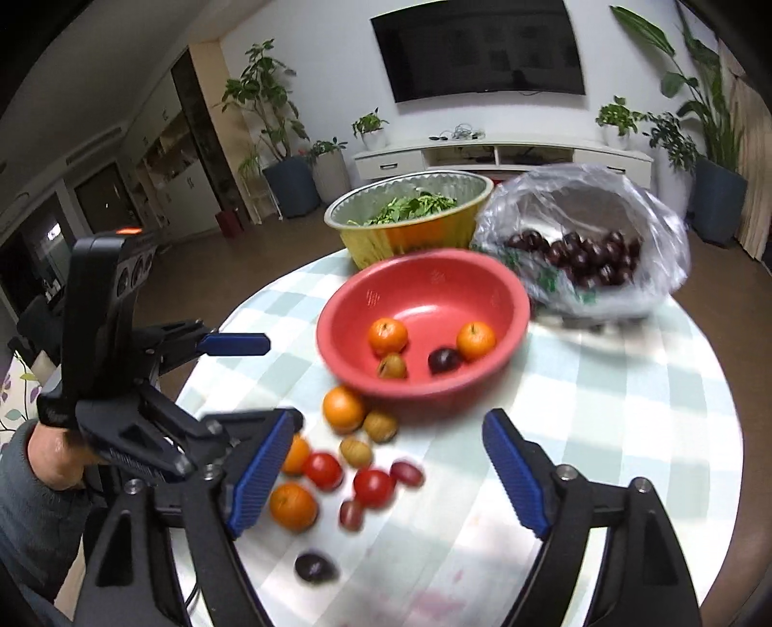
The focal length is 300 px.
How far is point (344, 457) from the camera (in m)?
0.218
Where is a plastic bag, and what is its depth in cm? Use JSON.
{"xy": [591, 201], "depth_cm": 27.3}
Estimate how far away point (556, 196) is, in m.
0.295
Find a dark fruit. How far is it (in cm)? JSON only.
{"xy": [443, 360], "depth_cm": 25.9}
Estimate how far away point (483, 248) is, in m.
0.307
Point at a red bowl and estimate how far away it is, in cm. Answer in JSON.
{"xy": [448, 288], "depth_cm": 33.2}
